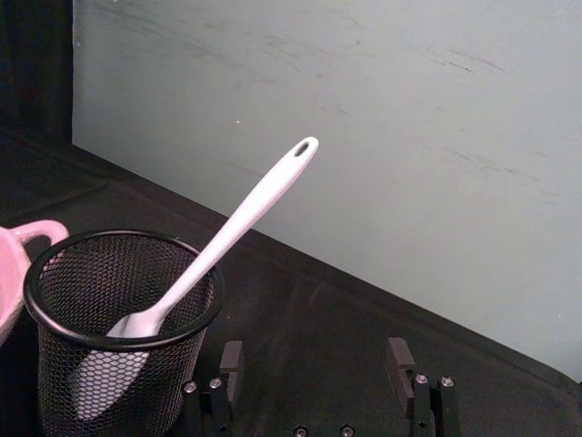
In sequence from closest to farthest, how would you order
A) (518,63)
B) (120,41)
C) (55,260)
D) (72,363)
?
(72,363) < (55,260) < (518,63) < (120,41)

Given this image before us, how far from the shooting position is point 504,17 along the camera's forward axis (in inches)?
21.15

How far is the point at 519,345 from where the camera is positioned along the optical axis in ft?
2.364

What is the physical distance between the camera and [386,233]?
28.22 inches

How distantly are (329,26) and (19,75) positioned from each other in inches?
25.57

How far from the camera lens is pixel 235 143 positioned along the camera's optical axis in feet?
2.449

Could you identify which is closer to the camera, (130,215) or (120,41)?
(130,215)

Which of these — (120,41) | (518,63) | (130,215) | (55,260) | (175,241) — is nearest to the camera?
(55,260)

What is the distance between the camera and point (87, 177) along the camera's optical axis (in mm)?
432

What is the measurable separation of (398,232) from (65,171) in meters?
0.566

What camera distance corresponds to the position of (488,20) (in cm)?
54.4

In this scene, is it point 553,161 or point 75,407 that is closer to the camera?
point 75,407

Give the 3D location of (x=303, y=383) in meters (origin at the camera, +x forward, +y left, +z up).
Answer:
(0.289, -0.010, -0.133)

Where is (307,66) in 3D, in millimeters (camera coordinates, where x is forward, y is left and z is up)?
(650, -31, 277)

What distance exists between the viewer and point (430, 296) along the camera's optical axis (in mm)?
739

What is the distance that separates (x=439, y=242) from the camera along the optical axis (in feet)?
2.268

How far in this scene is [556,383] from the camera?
0.380 metres

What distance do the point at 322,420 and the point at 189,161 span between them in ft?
2.116

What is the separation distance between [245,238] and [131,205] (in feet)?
0.449

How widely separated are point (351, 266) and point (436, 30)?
0.462 metres

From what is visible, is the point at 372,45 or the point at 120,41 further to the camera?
the point at 120,41

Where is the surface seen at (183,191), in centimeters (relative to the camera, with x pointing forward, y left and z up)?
(82.6, 24.8, 6.4)

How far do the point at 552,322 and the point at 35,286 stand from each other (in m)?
0.827
